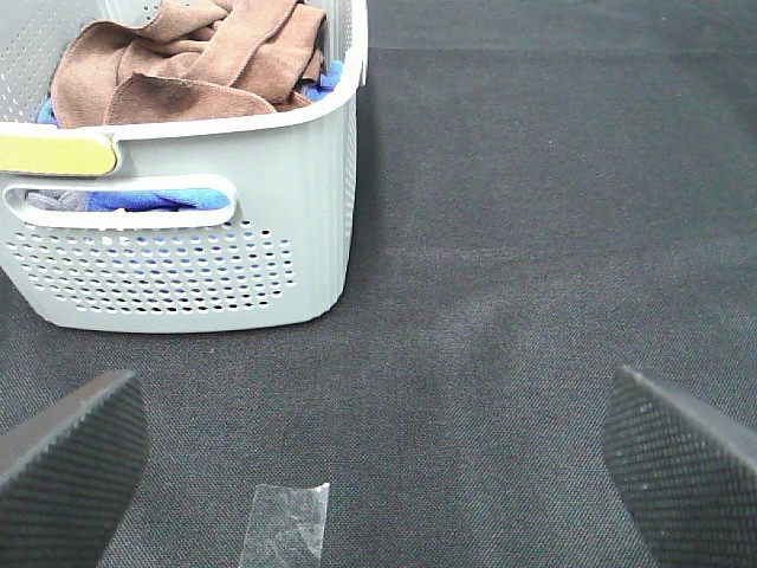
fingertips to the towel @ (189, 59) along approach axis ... 420 millimetres
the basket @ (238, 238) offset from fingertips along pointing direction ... 228 millimetres
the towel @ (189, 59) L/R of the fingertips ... left
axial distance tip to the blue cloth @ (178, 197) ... 227 millimetres
